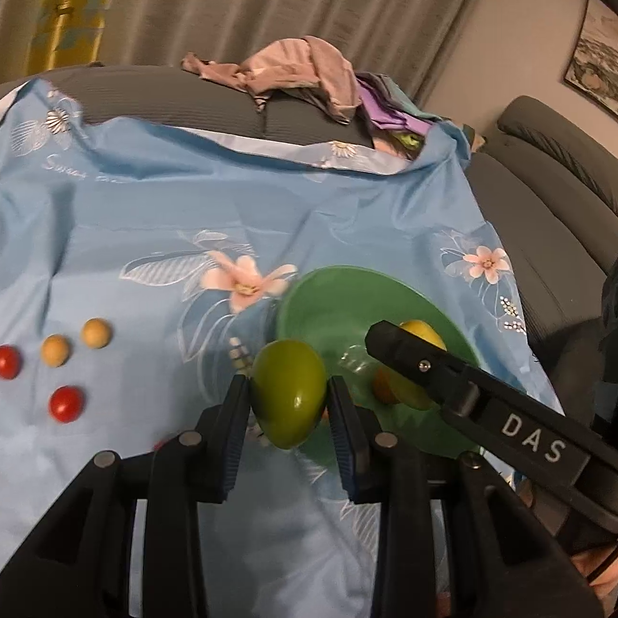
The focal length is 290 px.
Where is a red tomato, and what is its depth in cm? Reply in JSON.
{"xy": [67, 400], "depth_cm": 16.0}
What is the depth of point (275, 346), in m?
0.119
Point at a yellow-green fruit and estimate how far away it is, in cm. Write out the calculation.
Pixel: (286, 372)
Edge pixels: (251, 394), (325, 394)
Apparent size = 325 − 251 = 74 px
Physical size ≈ 2.9 cm
Distance from the camera = focal length × physical size ÷ apparent size = 290 × 2.9 ÷ 74 = 11.4 cm
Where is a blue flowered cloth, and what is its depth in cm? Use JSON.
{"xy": [173, 235], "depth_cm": 34.1}
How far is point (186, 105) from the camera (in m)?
0.407
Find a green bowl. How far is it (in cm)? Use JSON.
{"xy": [332, 307], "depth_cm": 29.8}
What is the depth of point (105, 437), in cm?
17.0
